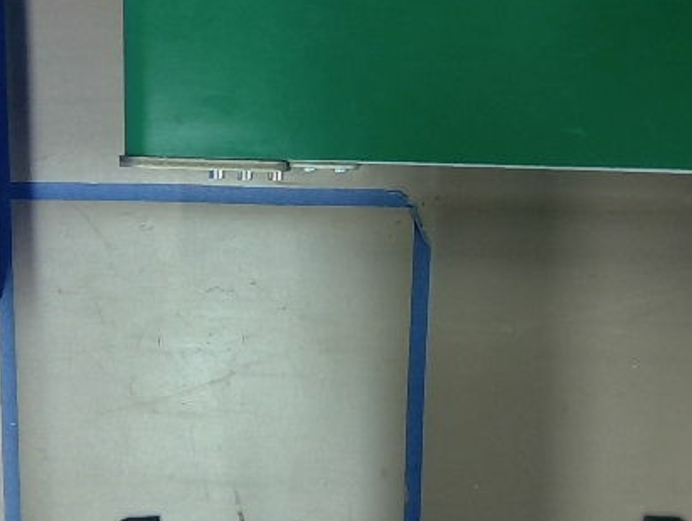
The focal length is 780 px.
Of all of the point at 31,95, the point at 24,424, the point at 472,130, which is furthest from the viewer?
the point at 24,424

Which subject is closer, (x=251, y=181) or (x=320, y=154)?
(x=320, y=154)

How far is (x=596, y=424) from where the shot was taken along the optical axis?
1.503ft

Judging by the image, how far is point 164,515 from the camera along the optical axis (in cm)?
47.1

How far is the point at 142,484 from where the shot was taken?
1.537 ft

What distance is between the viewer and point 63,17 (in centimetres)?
42.9

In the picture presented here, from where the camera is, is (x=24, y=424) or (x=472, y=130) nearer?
(x=472, y=130)

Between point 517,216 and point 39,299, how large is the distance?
0.279 metres

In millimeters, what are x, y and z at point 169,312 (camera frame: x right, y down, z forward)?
(-102, 30, 453)

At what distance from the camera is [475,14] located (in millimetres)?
359

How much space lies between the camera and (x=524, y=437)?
460 mm

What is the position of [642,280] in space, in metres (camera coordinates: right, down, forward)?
(0.169, 0.012, 0.445)

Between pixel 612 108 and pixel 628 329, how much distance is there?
0.476 ft

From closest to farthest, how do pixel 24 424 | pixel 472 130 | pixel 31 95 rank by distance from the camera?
pixel 472 130 < pixel 31 95 < pixel 24 424

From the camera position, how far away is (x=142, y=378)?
459 millimetres

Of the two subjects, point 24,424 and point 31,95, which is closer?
point 31,95

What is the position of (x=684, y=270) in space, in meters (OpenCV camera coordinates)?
(0.193, 0.006, 0.444)

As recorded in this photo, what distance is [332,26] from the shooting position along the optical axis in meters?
0.361

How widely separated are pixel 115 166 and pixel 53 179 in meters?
0.037

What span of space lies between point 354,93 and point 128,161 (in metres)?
0.112

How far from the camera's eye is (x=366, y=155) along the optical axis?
368 millimetres

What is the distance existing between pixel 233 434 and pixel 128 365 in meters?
0.073

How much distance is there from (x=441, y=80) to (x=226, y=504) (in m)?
0.279
